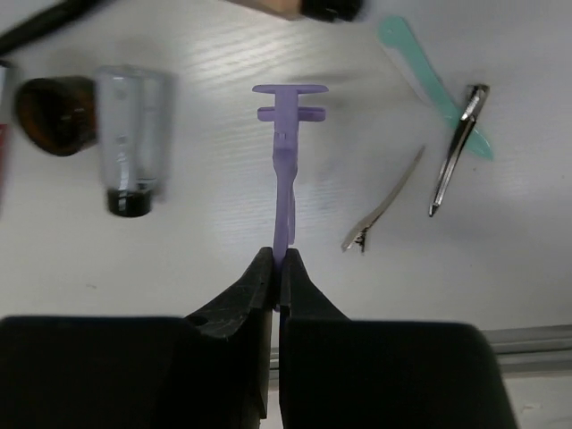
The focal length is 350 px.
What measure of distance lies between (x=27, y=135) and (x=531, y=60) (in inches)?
11.71

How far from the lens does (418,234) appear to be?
0.245 metres

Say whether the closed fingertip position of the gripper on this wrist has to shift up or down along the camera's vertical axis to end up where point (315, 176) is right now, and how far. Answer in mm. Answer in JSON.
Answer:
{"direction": "up", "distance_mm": 43}

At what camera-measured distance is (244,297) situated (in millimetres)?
92

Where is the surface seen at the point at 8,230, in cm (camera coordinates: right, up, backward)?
(-23.1, -1.5, -28.0)

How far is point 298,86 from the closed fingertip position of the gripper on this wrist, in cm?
10.3

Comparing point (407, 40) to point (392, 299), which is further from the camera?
point (392, 299)

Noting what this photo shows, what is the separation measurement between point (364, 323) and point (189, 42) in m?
0.218

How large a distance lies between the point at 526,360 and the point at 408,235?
152 millimetres

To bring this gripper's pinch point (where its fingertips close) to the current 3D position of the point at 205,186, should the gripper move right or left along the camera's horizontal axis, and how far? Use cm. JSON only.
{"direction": "left", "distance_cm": 5.6}

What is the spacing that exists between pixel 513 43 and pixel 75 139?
258 millimetres

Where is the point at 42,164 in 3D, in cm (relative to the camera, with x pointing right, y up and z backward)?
(-18.3, 3.5, -25.2)

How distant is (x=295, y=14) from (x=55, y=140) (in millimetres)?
160

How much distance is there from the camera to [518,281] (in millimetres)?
252

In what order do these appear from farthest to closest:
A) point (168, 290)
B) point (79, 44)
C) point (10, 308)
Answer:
point (10, 308) → point (168, 290) → point (79, 44)

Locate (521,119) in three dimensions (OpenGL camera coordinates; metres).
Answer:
(0.135, 0.055, -0.206)

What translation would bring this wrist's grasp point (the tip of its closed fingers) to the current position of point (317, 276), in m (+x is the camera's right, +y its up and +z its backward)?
(0.024, -0.030, -0.119)

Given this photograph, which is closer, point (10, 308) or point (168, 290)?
point (168, 290)

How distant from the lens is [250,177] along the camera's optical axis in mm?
240

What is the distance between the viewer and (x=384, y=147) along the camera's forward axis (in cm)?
22.2

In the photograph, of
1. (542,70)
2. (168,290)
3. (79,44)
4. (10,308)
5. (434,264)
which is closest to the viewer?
(542,70)

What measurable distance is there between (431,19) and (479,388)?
20.9 centimetres

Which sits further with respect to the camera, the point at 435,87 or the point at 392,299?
the point at 392,299

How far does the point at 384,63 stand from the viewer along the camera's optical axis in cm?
20.2

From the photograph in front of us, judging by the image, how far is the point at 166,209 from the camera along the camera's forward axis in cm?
25.7

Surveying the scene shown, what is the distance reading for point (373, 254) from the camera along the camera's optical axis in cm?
25.5

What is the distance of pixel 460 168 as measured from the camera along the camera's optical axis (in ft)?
0.729
